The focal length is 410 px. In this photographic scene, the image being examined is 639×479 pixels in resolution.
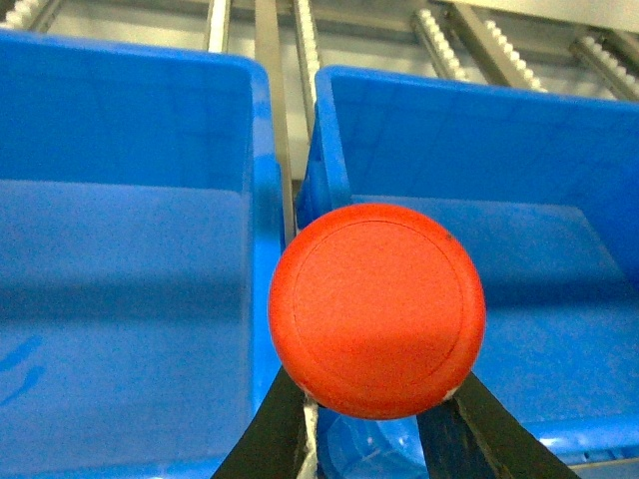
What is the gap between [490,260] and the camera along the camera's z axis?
19.37 inches

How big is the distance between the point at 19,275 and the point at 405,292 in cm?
42.3

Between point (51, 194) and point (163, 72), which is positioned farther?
point (51, 194)

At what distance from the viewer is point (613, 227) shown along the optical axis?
1.752 ft

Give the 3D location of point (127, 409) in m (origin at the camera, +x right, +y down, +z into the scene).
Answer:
(-0.163, 0.128, 0.320)

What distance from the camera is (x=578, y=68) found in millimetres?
1139

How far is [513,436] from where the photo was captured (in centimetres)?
6.4

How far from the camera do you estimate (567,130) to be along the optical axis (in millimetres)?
452

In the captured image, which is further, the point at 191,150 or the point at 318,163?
the point at 191,150

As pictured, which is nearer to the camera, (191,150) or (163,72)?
(163,72)

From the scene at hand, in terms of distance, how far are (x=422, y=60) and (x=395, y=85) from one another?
2.470 ft

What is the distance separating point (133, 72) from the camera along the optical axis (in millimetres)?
333

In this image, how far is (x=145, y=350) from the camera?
1.144ft

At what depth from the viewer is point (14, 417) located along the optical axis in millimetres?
304

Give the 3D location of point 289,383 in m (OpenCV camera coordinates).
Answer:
(-0.008, 0.024, 0.072)

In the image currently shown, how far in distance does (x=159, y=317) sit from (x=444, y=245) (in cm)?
35.2

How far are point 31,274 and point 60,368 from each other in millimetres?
101
